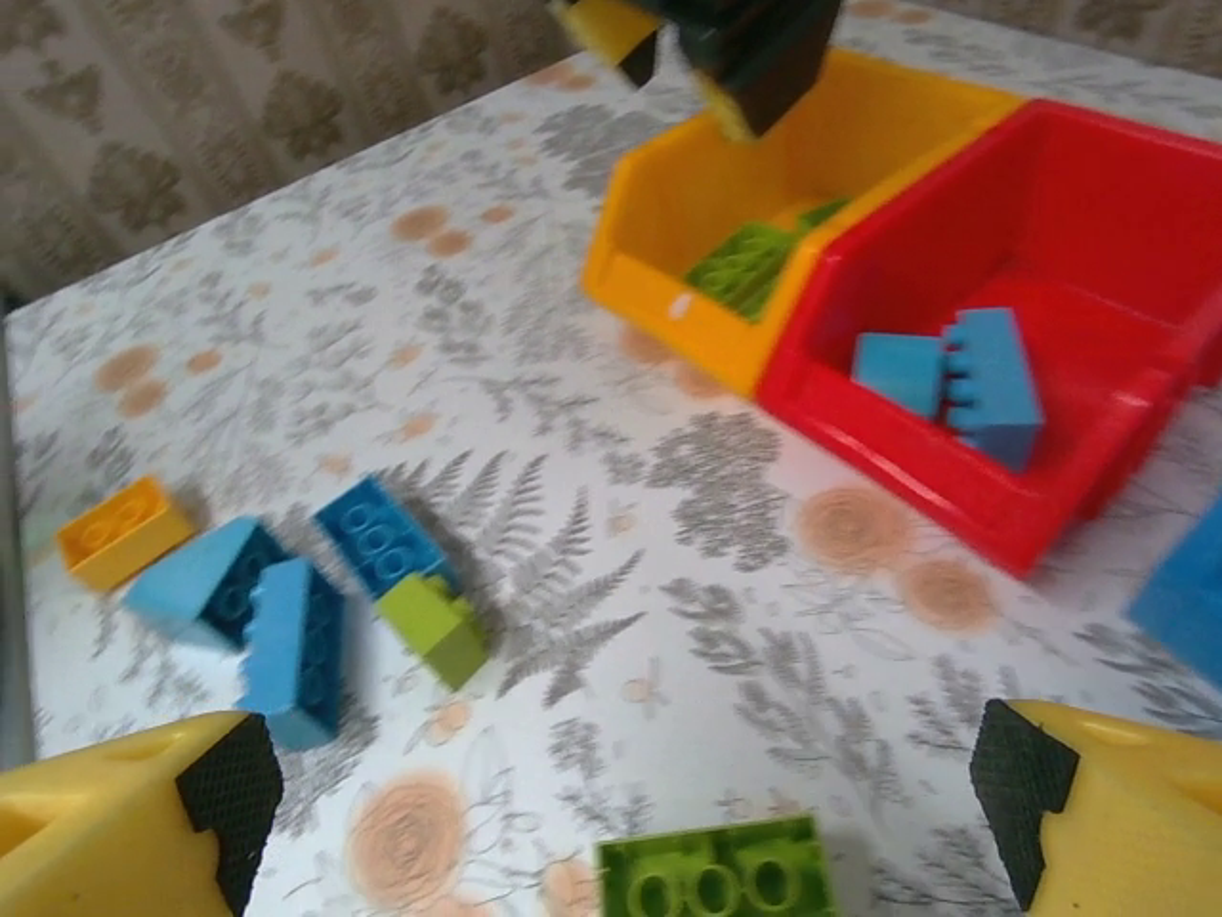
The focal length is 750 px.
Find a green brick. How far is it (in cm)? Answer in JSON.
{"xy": [713, 879], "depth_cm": 20.5}
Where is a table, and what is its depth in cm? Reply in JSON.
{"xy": [478, 383], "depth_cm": 38.6}
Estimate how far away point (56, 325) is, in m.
0.50
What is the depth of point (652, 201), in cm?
36.4
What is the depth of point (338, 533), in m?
0.31
